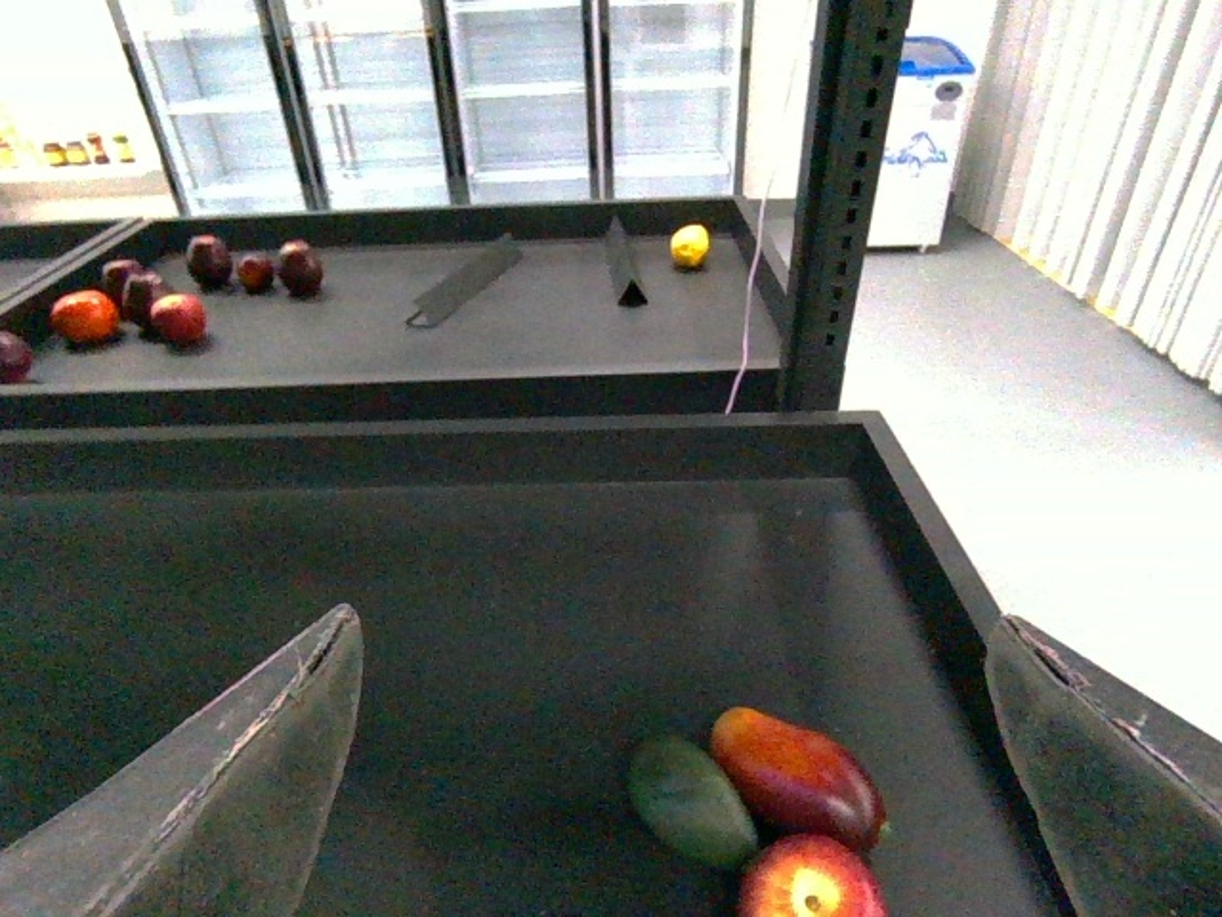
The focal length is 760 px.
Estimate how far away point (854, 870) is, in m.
0.41
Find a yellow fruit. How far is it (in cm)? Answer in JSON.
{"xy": [690, 243], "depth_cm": 123.5}
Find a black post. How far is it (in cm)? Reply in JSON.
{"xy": [860, 33], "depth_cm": 61.0}
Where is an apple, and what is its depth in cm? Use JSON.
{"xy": [808, 877], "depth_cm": 41.0}
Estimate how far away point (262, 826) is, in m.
0.08
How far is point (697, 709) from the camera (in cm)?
55.0
